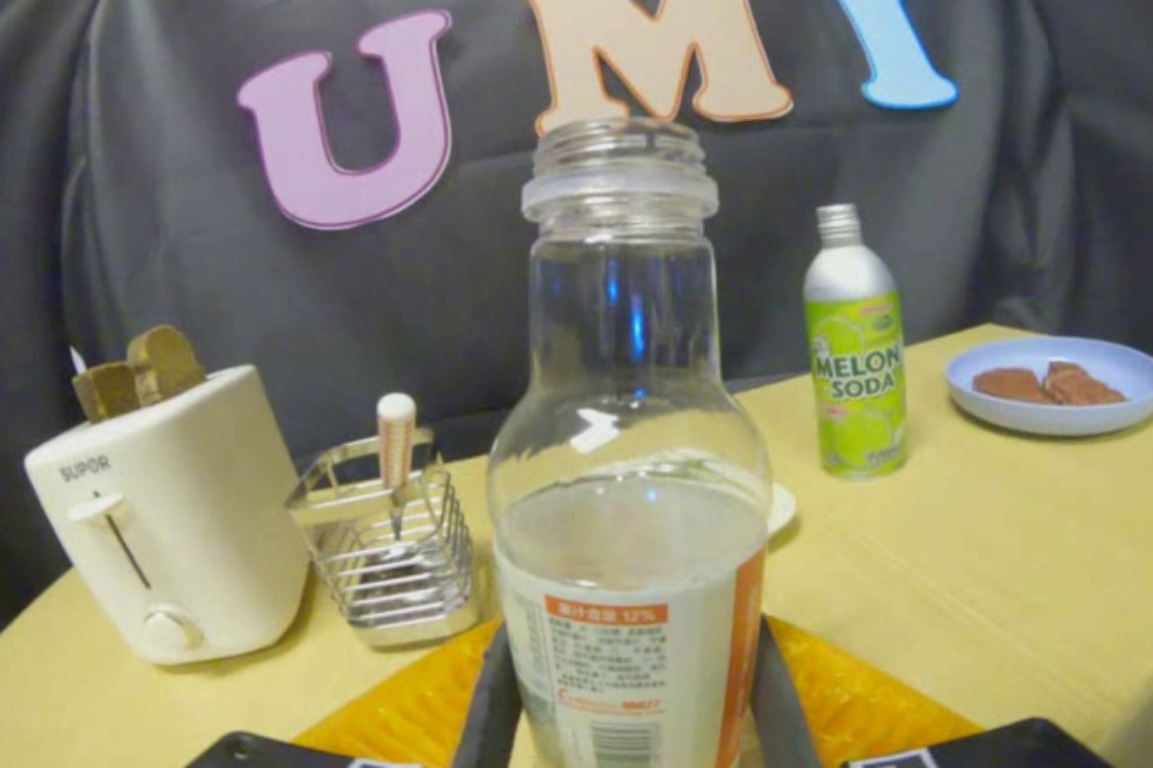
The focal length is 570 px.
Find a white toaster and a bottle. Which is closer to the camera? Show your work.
White toaster: pixel (163, 479), depth ≈ 19.7 cm
Bottle: pixel (631, 453), depth ≈ 9.9 cm
Compare the depths: 9.9 < 19.7
Answer: bottle
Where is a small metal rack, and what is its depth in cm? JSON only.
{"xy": [389, 537], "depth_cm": 25.3}
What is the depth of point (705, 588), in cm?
9.9
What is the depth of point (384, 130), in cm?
55.1
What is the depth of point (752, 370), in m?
0.713
